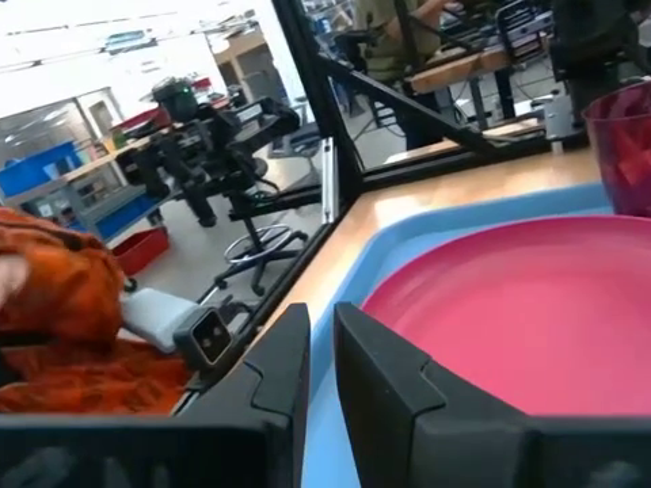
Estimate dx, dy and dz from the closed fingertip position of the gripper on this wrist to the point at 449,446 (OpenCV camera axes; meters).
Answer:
(0.015, 0.007, -0.055)

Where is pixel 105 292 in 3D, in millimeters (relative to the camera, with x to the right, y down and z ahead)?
(-384, 84, 730)

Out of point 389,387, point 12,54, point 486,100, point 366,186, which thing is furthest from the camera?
point 12,54

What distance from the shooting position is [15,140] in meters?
4.109

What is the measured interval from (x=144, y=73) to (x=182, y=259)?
2.633 m

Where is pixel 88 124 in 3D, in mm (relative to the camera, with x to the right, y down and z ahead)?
(-2569, -1304, 4510)

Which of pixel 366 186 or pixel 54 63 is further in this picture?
pixel 54 63

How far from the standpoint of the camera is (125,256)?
3579 mm

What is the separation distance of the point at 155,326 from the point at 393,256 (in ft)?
1.373

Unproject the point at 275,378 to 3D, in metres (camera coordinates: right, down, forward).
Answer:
(-0.007, 0.020, 0.065)

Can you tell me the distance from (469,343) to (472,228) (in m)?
0.202

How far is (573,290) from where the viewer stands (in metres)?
0.339

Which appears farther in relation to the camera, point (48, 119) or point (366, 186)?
point (48, 119)

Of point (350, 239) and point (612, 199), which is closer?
point (612, 199)

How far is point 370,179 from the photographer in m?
0.757

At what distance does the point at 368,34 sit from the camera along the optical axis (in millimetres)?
1962

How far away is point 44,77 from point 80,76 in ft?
1.203

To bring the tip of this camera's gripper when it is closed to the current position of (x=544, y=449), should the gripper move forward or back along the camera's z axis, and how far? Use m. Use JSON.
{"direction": "back", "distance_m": 0.070}

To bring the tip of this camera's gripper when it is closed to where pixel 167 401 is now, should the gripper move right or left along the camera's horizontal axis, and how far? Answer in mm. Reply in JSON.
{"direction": "left", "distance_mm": 257}

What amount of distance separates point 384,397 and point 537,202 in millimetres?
447

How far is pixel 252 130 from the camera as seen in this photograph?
2.955 feet

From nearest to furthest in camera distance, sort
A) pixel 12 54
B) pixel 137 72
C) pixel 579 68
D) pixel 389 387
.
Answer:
pixel 389 387
pixel 579 68
pixel 12 54
pixel 137 72

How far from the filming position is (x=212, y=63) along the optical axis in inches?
197.43

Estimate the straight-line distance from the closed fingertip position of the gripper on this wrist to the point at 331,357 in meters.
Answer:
0.276

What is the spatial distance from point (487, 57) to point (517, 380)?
5.584 ft

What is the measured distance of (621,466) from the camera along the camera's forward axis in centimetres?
3.7

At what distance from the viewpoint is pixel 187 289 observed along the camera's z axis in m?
2.924
